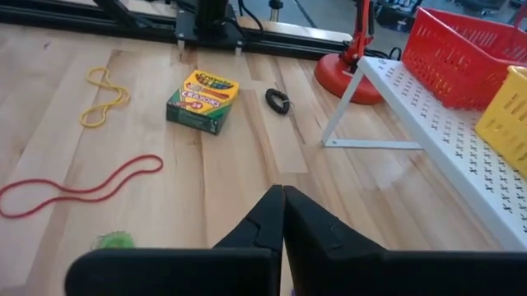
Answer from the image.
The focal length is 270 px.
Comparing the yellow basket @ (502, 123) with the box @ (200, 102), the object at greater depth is the box.
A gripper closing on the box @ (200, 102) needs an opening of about 8cm.
